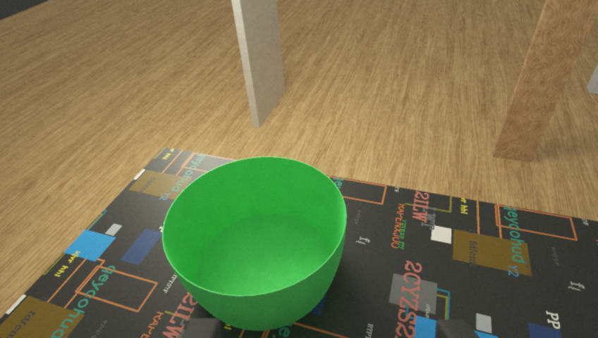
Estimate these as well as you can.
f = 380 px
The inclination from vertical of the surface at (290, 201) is 13°.
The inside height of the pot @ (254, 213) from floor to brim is 3.6 inches.
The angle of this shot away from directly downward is 49°.
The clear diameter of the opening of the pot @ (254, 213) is 7.7 inches.
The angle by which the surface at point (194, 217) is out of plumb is 8°.
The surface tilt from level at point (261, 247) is 0°.
